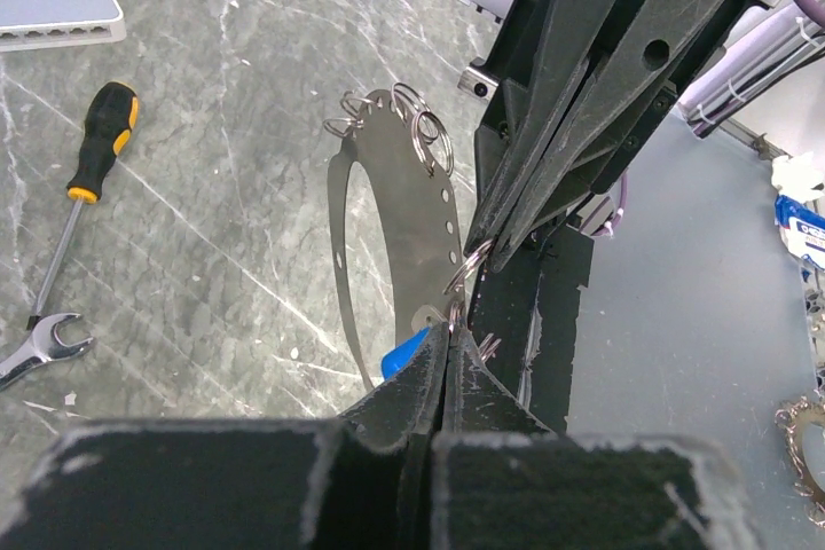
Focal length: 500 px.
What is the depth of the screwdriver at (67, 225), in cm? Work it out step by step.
Physical span ≈ 19.4 cm
Edges: (27, 326), (124, 85)
Span in pixels = √((124 - 27)² + (326 - 85)²) = 260 px
Depth = focal length · physical span / span in pixels = 500 · 19.4 / 260 = 37.3 cm
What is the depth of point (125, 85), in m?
0.387
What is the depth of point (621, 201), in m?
0.617
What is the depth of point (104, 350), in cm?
33.7
